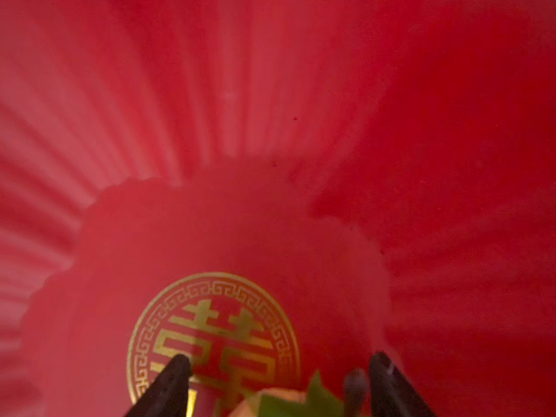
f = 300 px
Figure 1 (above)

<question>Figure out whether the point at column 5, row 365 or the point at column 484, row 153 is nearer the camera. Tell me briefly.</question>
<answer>Should be the point at column 484, row 153.</answer>
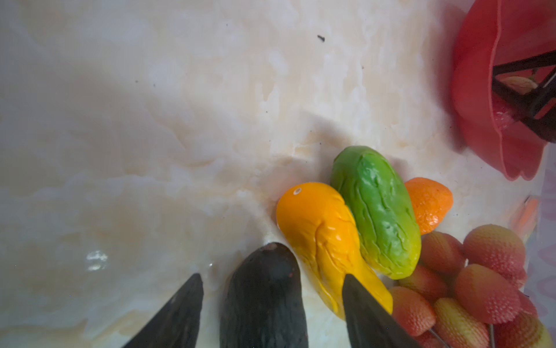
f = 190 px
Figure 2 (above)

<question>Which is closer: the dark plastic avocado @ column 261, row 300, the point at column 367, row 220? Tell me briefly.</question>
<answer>The dark plastic avocado @ column 261, row 300 is closest.</answer>
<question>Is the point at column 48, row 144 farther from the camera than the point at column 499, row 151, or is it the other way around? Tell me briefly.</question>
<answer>The point at column 499, row 151 lies farther out.</answer>
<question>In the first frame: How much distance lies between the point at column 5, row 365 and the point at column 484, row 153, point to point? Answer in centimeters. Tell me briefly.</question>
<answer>~16.0 centimetres</answer>
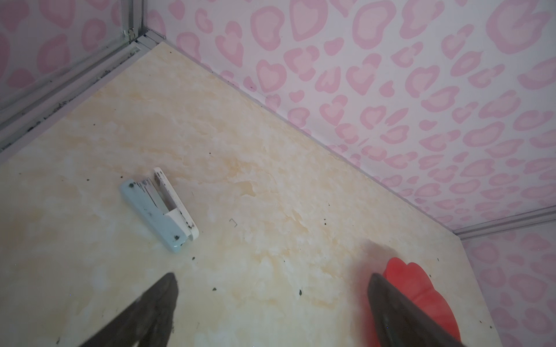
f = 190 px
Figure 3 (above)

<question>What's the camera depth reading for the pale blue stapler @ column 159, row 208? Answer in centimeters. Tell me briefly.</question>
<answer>24.3 centimetres or so.</answer>
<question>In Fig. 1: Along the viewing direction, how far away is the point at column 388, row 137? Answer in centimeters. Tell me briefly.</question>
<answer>Close to 8.5 centimetres.</answer>
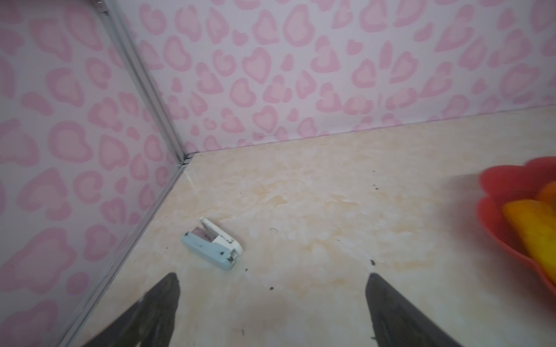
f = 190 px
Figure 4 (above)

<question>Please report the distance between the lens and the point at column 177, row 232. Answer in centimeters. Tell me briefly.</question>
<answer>It's about 36.7 centimetres away.</answer>
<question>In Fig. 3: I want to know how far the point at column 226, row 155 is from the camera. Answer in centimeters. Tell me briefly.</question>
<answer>Its depth is about 36.1 centimetres.</answer>
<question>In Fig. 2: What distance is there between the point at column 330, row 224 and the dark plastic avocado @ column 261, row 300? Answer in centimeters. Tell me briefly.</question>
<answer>Around 5.4 centimetres.</answer>
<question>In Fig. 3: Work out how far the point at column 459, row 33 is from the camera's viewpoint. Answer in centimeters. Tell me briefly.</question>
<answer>Somewhere near 34.9 centimetres.</answer>
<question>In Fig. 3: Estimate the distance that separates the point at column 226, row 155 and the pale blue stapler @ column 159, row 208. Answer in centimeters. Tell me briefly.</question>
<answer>They're about 14.9 centimetres apart.</answer>
